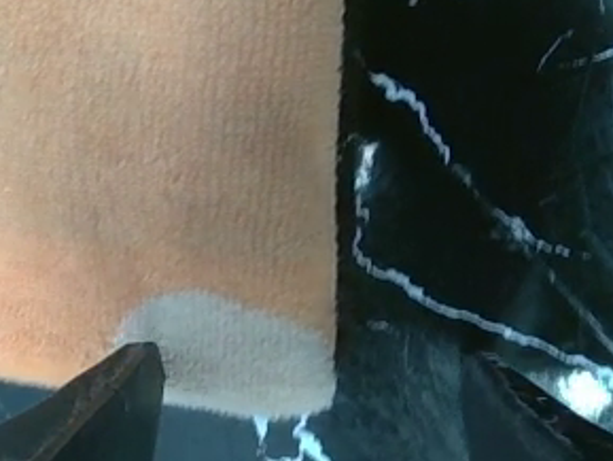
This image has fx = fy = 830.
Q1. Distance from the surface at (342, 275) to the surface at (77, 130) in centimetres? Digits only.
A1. 5

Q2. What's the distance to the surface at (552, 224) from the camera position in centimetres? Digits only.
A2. 14

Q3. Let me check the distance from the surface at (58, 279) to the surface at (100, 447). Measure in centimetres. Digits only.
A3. 5

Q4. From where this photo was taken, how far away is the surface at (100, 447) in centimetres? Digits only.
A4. 11

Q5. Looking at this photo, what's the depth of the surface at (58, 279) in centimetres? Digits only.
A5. 16

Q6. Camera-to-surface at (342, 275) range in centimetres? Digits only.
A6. 15

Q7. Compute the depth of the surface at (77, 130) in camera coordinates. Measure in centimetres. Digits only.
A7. 14

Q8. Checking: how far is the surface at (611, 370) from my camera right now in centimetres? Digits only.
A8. 15

